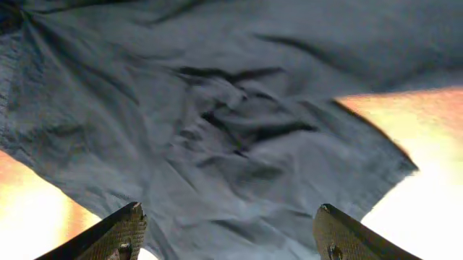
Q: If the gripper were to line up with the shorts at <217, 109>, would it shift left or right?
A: Left, judging by the image.
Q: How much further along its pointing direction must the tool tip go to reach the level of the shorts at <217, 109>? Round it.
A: Still 0.16 m.
